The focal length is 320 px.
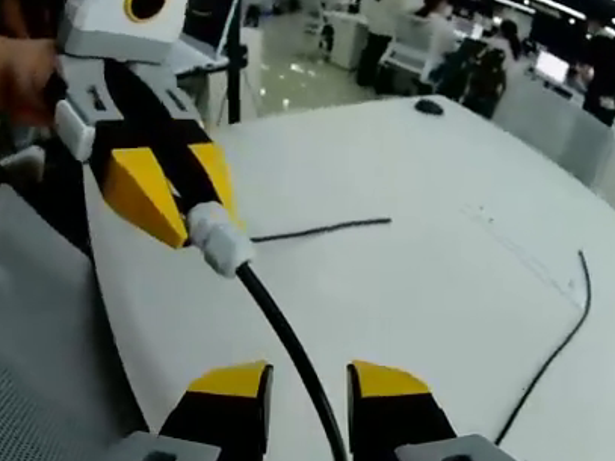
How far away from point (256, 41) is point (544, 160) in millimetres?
1763

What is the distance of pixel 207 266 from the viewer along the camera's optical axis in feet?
1.233

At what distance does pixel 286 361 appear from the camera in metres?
0.301

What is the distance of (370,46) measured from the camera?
119.41 inches

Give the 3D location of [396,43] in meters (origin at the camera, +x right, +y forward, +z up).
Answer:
(0.879, 2.617, 1.787)

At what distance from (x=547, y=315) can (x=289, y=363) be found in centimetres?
38.4

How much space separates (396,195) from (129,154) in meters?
0.481

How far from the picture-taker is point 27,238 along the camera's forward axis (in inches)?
9.57

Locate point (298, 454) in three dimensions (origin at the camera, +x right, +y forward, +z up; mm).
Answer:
(-6, 233, -198)

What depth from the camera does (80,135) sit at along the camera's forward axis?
108 millimetres

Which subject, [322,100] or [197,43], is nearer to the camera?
[197,43]

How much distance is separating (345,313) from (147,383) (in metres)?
0.225

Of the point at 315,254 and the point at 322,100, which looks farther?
the point at 322,100

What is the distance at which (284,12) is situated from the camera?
4.590m

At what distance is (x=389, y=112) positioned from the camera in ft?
2.772

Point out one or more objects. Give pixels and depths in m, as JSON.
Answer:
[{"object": "small white gland", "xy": [215, 241], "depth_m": 0.119}]

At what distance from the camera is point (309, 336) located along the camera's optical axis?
326 millimetres

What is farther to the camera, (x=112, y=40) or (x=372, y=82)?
(x=372, y=82)
